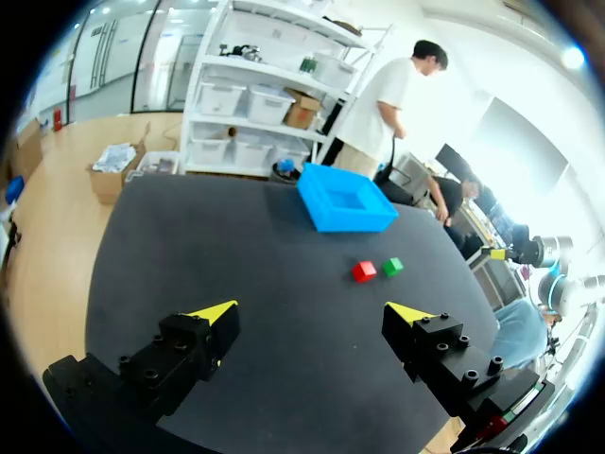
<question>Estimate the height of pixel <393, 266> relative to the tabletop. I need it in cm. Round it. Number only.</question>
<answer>3</answer>
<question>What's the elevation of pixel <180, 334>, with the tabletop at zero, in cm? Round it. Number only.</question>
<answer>18</answer>
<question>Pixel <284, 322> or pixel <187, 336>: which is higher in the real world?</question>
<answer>pixel <187, 336></answer>
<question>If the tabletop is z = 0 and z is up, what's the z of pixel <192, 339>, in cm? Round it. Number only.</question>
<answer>18</answer>
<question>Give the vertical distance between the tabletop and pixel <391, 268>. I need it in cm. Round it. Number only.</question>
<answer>2</answer>
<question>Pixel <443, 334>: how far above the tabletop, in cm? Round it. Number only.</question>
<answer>23</answer>
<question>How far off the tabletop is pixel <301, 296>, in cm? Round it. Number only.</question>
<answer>0</answer>
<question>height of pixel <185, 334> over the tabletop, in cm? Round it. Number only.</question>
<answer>18</answer>
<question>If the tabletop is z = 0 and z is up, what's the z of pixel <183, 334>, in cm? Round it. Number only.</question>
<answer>18</answer>
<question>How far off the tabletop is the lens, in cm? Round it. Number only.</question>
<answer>27</answer>
